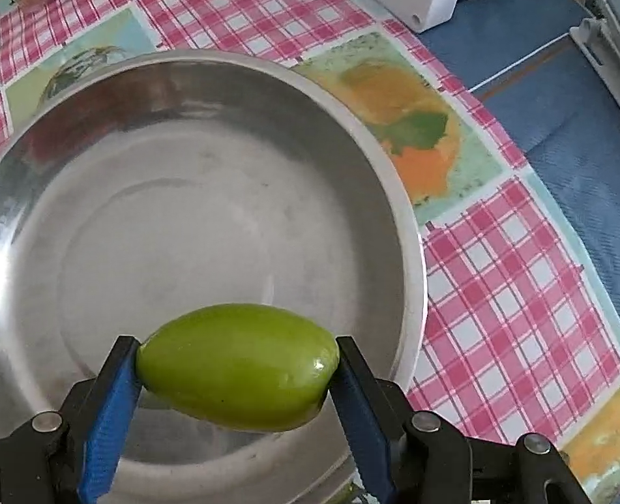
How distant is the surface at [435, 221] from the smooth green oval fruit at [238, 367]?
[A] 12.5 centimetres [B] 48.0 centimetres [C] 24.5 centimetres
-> [A]
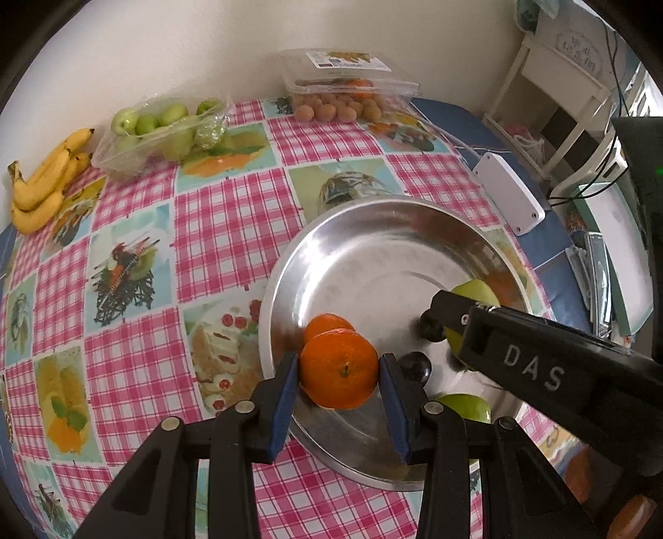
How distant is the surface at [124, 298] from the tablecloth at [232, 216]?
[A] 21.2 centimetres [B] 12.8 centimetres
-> [B]
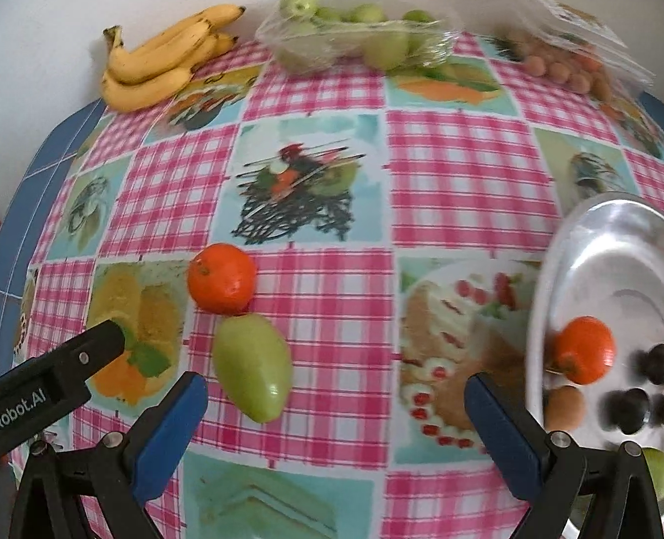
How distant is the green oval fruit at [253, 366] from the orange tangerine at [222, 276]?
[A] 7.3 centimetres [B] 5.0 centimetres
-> [B]
